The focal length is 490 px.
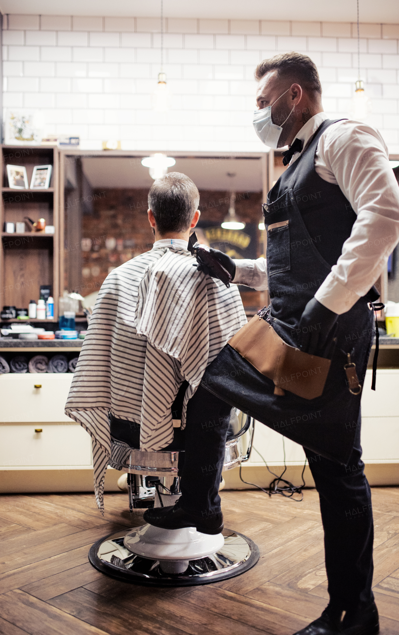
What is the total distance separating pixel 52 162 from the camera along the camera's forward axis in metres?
3.09

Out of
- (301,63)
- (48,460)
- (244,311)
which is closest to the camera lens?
(301,63)

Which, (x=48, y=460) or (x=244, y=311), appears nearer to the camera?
(x=244, y=311)

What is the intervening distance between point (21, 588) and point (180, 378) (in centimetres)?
83

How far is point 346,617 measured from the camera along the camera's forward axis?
1177mm

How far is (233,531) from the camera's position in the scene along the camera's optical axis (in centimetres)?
198

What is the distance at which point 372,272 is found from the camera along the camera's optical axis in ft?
3.44

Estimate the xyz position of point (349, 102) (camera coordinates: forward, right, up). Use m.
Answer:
(3.19, 0.99, 1.41)

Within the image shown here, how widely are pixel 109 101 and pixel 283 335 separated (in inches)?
103

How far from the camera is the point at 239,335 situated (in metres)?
1.29

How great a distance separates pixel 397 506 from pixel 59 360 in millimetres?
1865

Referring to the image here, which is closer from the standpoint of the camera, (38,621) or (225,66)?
(38,621)

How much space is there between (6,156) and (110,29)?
111cm

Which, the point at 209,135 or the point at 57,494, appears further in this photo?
the point at 209,135

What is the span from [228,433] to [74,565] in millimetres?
732

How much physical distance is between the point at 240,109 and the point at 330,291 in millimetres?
2591

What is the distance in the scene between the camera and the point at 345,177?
111 cm

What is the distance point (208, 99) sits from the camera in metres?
3.26

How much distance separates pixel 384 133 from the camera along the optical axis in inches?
131

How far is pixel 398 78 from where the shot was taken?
11.0 ft

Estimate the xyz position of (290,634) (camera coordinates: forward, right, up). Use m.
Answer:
(1.27, 0.24, -0.83)

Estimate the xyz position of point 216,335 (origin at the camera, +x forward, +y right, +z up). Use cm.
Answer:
(151, 5, -6)

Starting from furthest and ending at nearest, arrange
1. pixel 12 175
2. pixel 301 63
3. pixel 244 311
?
pixel 12 175, pixel 244 311, pixel 301 63
